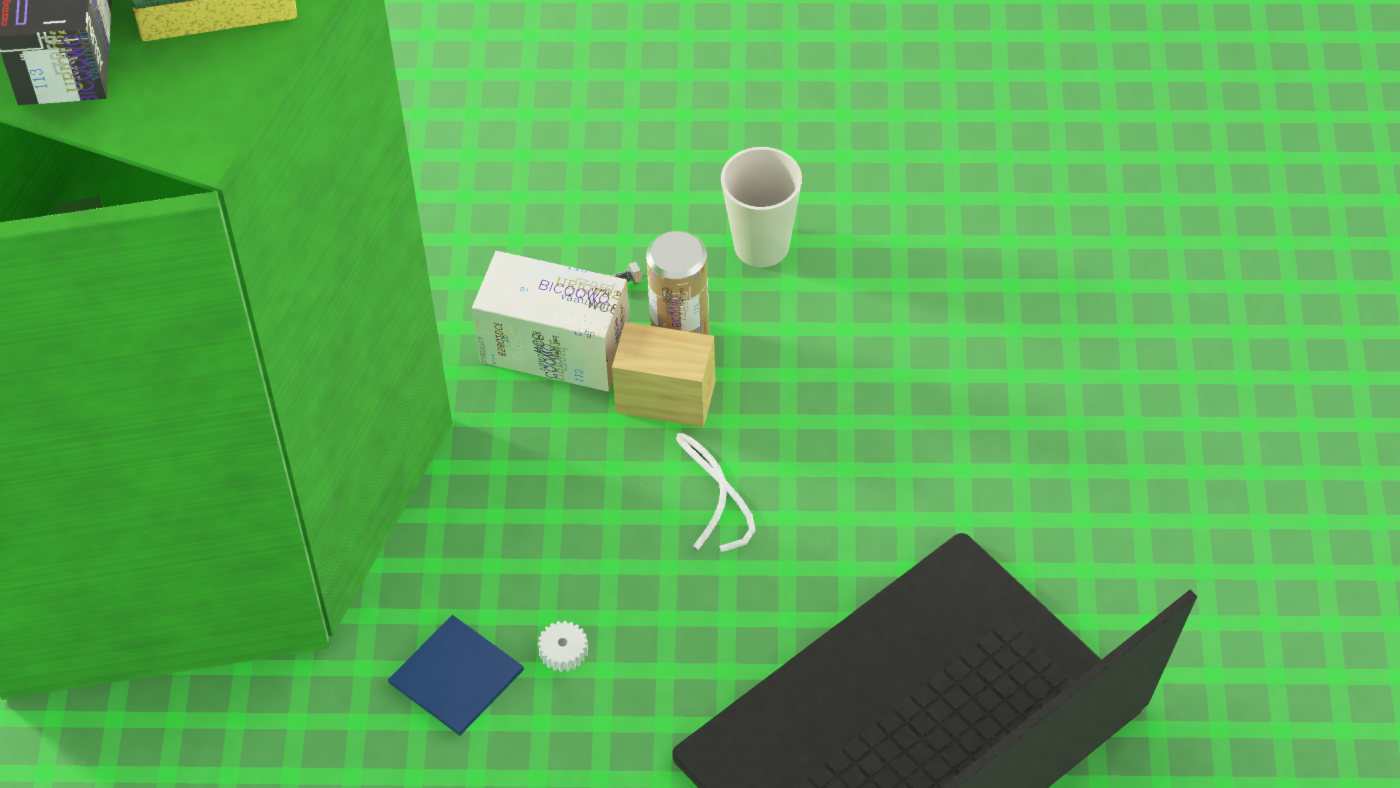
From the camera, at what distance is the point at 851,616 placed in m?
2.456

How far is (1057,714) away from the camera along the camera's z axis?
219.2cm

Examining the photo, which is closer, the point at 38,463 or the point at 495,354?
the point at 38,463

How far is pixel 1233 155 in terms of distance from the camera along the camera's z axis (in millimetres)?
2751

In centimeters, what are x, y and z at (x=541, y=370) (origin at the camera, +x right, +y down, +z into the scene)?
(-14.3, -2.1, 261.2)

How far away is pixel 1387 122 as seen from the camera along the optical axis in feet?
9.090

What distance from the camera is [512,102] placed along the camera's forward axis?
110.58 inches

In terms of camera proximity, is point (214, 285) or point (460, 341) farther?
point (460, 341)

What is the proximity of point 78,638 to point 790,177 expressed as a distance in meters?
0.762

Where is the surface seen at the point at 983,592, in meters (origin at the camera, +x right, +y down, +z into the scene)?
(0.241, 0.169, 2.466)

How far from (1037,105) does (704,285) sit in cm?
44.2

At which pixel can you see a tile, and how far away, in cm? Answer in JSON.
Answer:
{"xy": [456, 674], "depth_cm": 243.8}

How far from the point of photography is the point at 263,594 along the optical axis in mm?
2373

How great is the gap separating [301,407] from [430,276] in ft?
1.541

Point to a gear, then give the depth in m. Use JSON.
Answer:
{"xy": [569, 643], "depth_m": 2.444}

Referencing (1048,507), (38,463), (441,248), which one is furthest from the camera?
(441,248)

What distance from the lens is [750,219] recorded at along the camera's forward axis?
2.617 meters

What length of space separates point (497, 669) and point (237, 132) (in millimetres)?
617

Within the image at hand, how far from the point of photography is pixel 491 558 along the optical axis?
2511 mm
